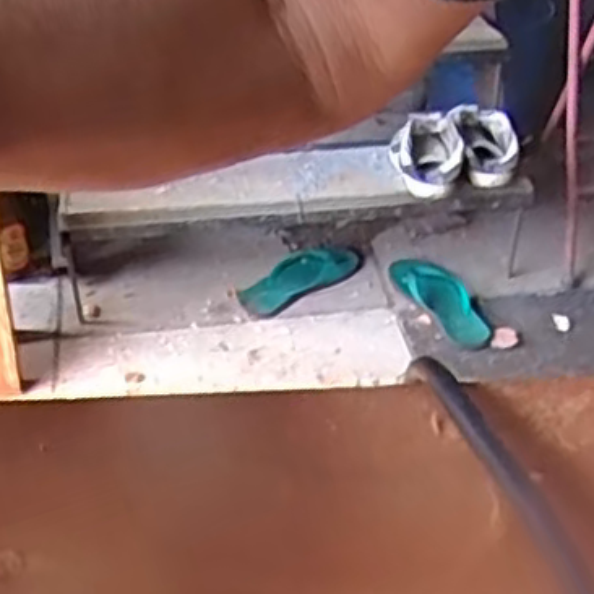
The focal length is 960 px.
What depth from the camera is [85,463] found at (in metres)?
0.258

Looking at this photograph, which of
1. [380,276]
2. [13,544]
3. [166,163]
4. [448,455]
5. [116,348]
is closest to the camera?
[13,544]

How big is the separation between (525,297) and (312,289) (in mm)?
395

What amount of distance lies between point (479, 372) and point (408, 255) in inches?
12.95

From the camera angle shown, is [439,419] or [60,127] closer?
[439,419]

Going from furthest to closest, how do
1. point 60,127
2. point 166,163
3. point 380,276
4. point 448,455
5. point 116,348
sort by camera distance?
point 380,276
point 116,348
point 166,163
point 60,127
point 448,455

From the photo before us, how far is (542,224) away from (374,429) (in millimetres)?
1701

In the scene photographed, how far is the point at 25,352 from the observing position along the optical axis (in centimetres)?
158.7

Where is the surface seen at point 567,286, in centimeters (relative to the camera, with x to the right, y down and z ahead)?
(50.5, -2.0, 178.7)

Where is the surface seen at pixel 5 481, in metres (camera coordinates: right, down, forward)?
(-0.076, 0.048, 0.252)

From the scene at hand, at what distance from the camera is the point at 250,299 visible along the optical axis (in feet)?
5.775

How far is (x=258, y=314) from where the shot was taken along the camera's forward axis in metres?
1.735

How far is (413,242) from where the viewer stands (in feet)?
6.228

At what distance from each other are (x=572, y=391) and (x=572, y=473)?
3.3 cm

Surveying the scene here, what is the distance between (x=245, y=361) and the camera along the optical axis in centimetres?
163.2

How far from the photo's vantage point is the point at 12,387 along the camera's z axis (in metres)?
1.567

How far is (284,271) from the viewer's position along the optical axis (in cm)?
180.5

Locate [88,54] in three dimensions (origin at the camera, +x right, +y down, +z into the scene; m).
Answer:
(-0.068, -0.079, 0.311)

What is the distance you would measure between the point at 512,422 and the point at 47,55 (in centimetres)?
18.3

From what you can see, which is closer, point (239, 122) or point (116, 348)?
point (239, 122)

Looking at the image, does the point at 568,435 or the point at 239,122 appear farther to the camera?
the point at 239,122

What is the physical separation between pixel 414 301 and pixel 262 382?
34.5 centimetres

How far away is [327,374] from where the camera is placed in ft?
5.329
